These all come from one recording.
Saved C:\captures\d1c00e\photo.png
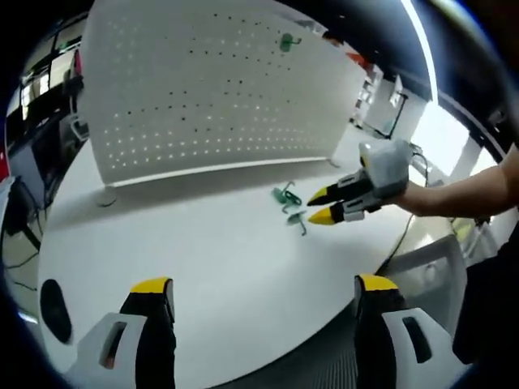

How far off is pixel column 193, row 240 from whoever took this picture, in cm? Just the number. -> 24.5
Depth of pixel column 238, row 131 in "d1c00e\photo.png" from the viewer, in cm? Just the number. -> 35.1
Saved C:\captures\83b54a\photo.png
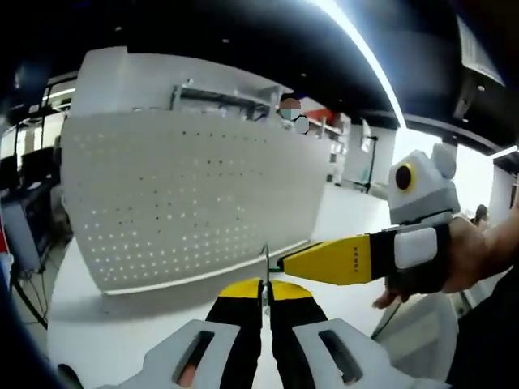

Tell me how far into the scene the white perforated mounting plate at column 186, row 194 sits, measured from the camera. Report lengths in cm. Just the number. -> 30.4
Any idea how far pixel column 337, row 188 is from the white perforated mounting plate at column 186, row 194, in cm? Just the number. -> 178.8
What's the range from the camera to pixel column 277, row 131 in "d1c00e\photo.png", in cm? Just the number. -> 40.2
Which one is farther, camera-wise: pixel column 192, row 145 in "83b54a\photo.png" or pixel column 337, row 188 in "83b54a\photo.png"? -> pixel column 337, row 188 in "83b54a\photo.png"
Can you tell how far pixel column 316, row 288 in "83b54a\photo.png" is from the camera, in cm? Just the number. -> 39.2
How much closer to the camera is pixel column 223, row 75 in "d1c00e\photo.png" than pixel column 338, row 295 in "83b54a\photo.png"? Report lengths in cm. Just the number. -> 11.6
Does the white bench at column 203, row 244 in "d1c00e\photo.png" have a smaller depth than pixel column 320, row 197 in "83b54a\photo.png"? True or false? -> true
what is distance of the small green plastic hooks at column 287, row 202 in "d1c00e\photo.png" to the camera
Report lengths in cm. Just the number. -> 36.1
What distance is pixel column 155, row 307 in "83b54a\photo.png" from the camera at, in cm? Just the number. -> 25.7
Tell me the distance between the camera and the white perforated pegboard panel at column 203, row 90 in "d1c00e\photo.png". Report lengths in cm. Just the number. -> 25.1
